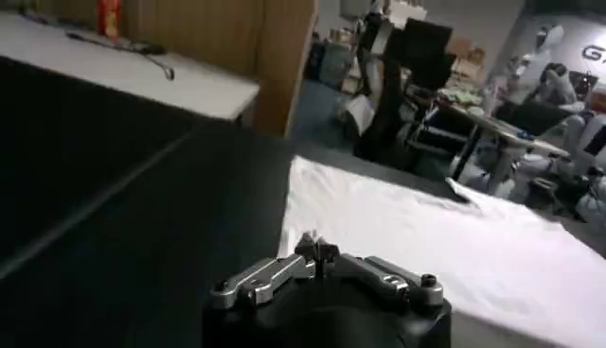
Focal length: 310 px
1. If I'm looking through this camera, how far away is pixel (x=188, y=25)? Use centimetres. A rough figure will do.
roughly 135 centimetres
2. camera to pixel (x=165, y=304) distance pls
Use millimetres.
roughly 265 millimetres
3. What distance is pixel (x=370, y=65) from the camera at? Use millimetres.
roughly 3612 millimetres
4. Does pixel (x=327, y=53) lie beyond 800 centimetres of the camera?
no
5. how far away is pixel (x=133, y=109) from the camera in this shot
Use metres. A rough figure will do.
roughly 0.62 metres
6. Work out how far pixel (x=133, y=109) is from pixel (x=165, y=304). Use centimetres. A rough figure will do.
roughly 48 centimetres
